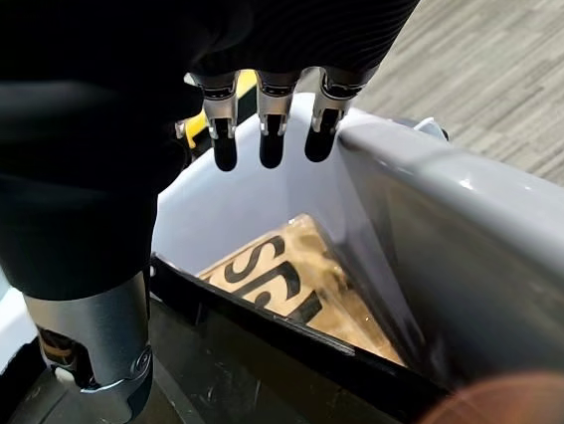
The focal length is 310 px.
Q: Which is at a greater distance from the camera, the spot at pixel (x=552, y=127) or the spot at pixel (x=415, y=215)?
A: spot at pixel (x=552, y=127)
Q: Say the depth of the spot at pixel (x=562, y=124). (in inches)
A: 24.9
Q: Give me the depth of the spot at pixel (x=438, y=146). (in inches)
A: 4.2
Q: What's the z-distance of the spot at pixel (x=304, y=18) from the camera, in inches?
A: 2.7
